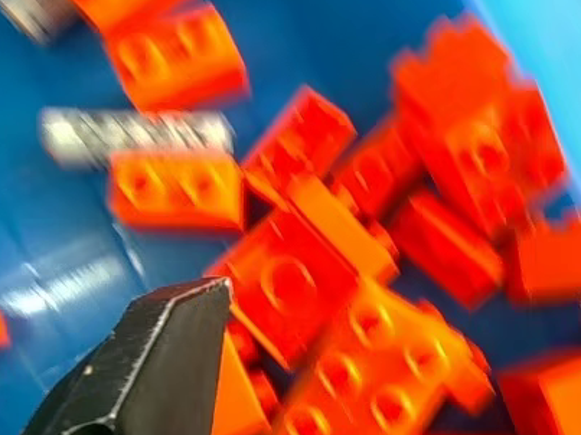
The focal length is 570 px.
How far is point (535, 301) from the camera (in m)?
0.160
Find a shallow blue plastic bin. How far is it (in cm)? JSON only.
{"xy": [16, 232], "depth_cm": 15.8}
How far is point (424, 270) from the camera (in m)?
0.164
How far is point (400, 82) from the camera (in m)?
0.161
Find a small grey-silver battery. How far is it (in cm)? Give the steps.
Location: (80, 138)
Endpoints: (42, 138), (232, 138)
Size in pixels = 232 − 42 = 190 px
Physical size ≈ 5.0 cm
Depth = focal length × physical size / size in pixels = 570 × 5.0 / 190 = 15.0 cm
